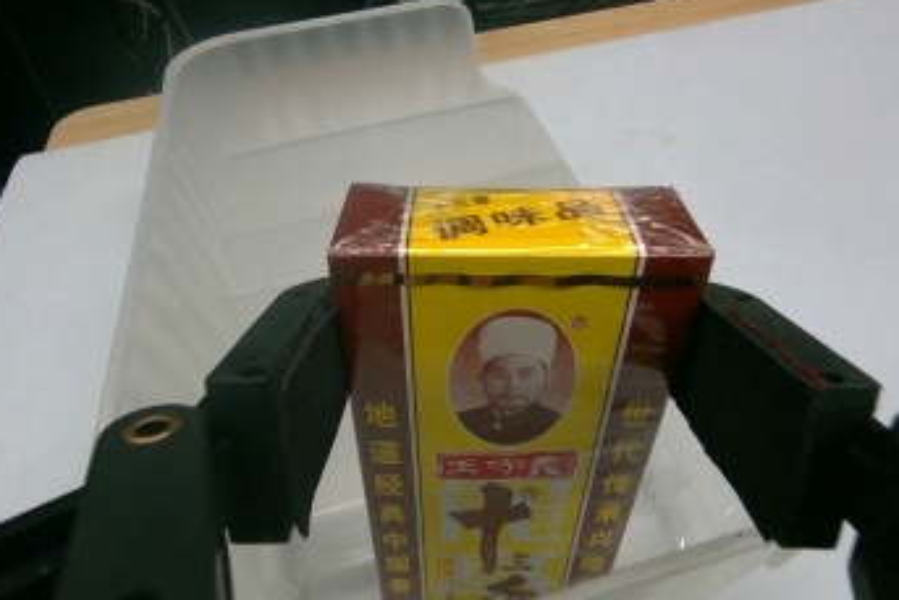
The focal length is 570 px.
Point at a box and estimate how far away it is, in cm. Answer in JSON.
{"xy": [520, 292], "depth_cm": 8.4}
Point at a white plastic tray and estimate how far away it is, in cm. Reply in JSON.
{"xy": [326, 103], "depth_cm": 25.7}
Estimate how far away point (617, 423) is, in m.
0.096
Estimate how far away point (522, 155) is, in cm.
25.2
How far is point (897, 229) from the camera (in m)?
0.263
